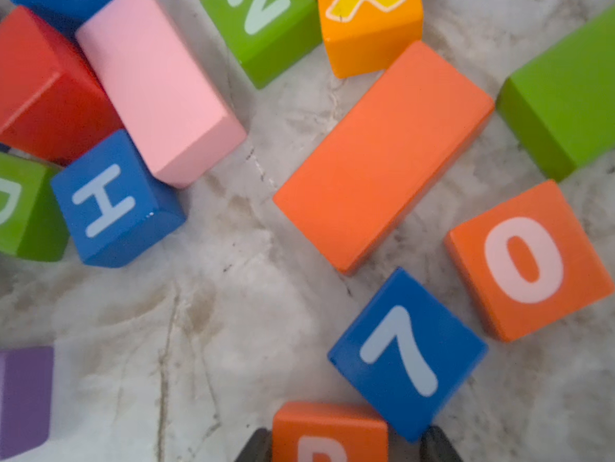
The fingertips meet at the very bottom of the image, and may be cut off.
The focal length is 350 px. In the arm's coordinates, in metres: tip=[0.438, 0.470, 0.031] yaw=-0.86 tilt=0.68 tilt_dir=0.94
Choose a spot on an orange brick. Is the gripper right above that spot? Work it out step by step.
Orange brick: pixel (534, 273)
Spot straight below the gripper: (350, 448)
Error right in the picture ~ 0.047 m
Error up in the picture ~ 0.042 m
Picture right, in the arm's axes = (cos(yaw), sin(yaw)) = (cos(-0.86), sin(-0.86)) = (0.652, -0.758)
Picture up, in the arm's axes = (-sin(yaw), cos(yaw)) = (0.758, 0.652)
Move = error right * picture right + error up * picture up = 0.047 * (0.652, -0.758) + 0.042 * (0.758, 0.652) = (0.062, -0.008) m
Target = tip + move = (0.438, 0.470) + (0.062, -0.008) = (0.500, 0.462) m
Length of the move = sqrt(0.062**2 + (-0.008)**2) = 0.063 m
Lined up (within 0.02 m)? 0.063 >= 0.02, so no
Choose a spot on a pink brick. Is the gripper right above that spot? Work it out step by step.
Pink brick: pixel (182, 124)
Spot straight below the gripper: (350, 448)
Error right in the picture ~ -0.049 m
Error up in the picture ~ 0.084 m
Picture right, in the arm's axes = (cos(yaw), sin(yaw)) = (cos(-0.86), sin(-0.86)) = (0.652, -0.758)
Picture up, in the arm's axes = (-sin(yaw), cos(yaw)) = (0.758, 0.652)
Move = error right * picture right + error up * picture up = -0.049 * (0.652, -0.758) + 0.084 * (0.758, 0.652) = (0.032, 0.092) m
Target = tip + move = (0.438, 0.470) + (0.032, 0.092) = (0.470, 0.562) m
Length of the move = sqrt(0.032**2 + 0.092**2) = 0.097 m
Lined up (within 0.02 m)? 0.097 >= 0.02, so no
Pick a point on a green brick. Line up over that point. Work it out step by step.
Green brick: pixel (283, 35)
Spot straight below the gripper: (350, 448)
Error right in the picture ~ -0.018 m
Error up in the picture ~ 0.111 m
Picture right, in the arm's axes = (cos(yaw), sin(yaw)) = (cos(-0.86), sin(-0.86)) = (0.652, -0.758)
Picture up, in the arm's axes = (-sin(yaw), cos(yaw)) = (0.758, 0.652)
Move = error right * picture right + error up * picture up = -0.018 * (0.652, -0.758) + 0.111 * (0.758, 0.652) = (0.072, 0.086) m
Target = tip + move = (0.438, 0.470) + (0.072, 0.086) = (0.510, 0.556) m
Length of the move = sqrt(0.072**2 + 0.086**2) = 0.112 m
Lined up to begin with (within 0.02 m)? 0.112 >= 0.02, so no
